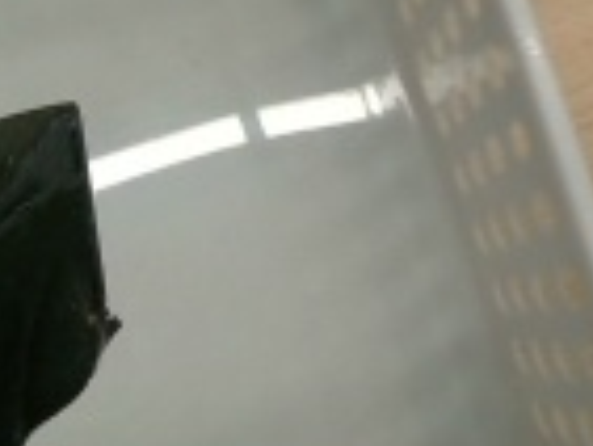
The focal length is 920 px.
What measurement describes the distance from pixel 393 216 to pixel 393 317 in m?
0.026

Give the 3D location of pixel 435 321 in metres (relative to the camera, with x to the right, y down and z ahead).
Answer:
(0.036, 0.025, 0.238)

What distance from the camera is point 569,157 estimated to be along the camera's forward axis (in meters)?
0.161

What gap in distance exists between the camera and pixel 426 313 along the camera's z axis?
239 millimetres

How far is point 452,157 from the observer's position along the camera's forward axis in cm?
22.3

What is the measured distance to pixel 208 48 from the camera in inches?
9.64

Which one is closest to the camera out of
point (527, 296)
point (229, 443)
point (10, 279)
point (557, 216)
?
point (10, 279)

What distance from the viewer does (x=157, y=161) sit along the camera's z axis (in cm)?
24.2

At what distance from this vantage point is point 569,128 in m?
0.162

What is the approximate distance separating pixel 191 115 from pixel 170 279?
42mm

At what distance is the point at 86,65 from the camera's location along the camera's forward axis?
244mm

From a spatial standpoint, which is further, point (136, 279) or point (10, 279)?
point (136, 279)

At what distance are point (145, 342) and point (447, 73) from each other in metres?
0.100

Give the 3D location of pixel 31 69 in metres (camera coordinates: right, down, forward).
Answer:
(-0.066, -0.040, 0.244)

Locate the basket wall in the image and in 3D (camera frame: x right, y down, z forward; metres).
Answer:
[468,77], at (0.037, -0.031, 0.193)

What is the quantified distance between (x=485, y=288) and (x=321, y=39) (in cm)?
7.9

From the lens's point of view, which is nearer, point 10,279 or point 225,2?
point 10,279

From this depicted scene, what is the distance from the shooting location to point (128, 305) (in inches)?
9.37
